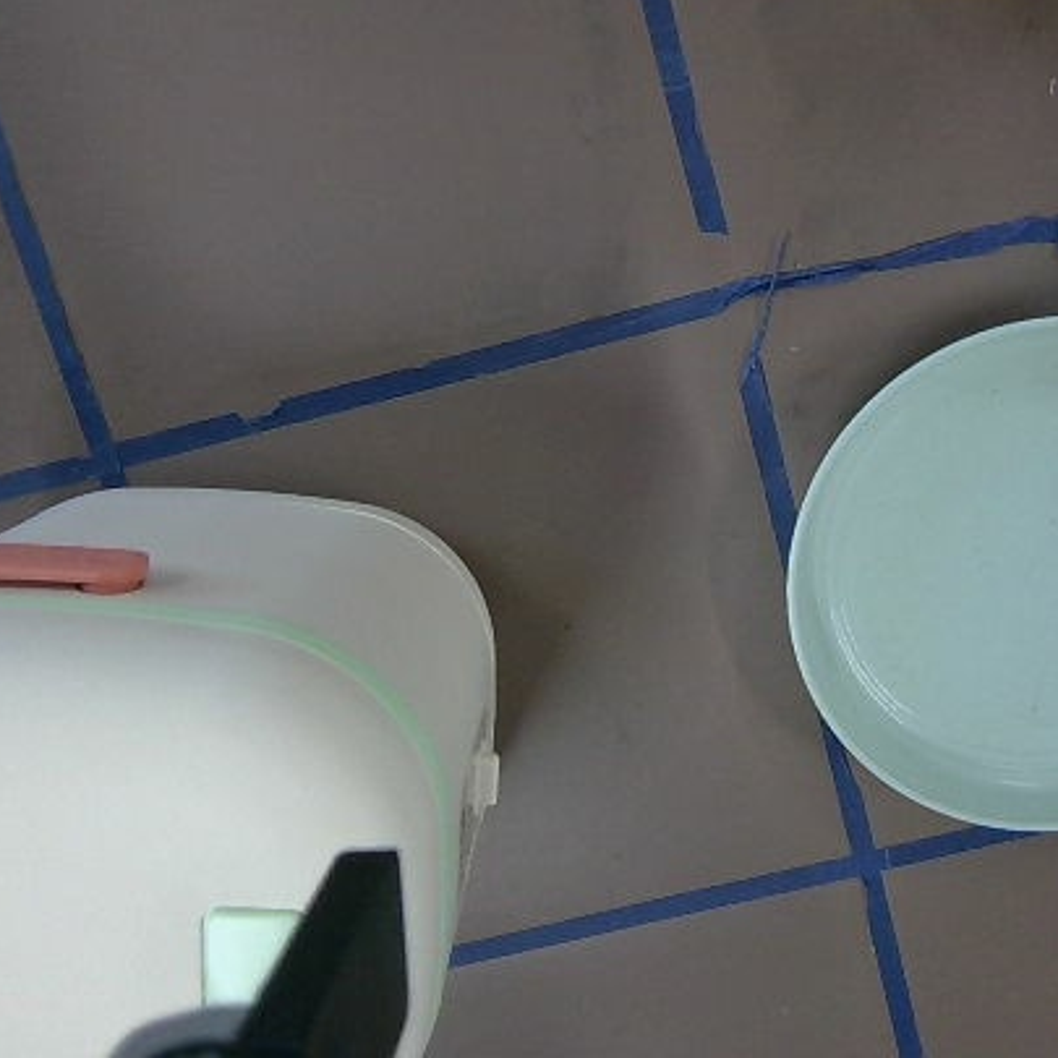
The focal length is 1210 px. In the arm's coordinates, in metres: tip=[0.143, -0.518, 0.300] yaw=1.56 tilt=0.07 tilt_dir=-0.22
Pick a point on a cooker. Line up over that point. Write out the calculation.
Cooker: at (121, 769)
Spot straight below the gripper: (719, 458)
Offset right in the image ≈ -0.148 m
Offset up in the image ≈ -0.042 m
Image right, in the arm's axes = (cos(yaw), sin(yaw)) = (cos(1.56), sin(1.56)) = (0.011, 1.000)
Image up, in the arm's axes = (-sin(yaw), cos(yaw)) = (-1.000, 0.011)
Move = offset right × image right + offset up × image up = -0.148 × (0.011, 1.000) + (-0.042) × (-1.000, 0.011) = (0.040, -0.148) m
Target = tip + move = (0.143, -0.518) + (0.040, -0.148) = (0.183, -0.666) m
Distance to move = √(0.040² + (-0.148)²) = 0.153 m
Lined up before the move (within 0.02 m)? 0.153 ≥ 0.02, so no
